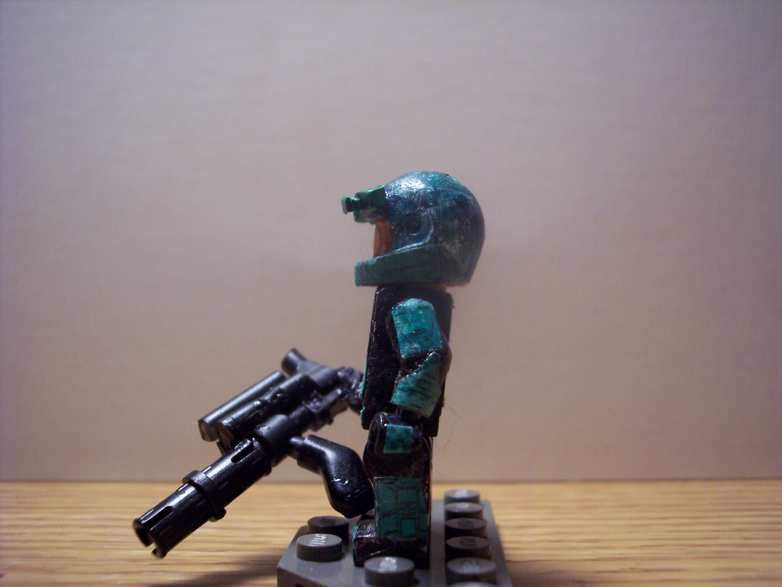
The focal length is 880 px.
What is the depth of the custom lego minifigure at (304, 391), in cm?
9.9
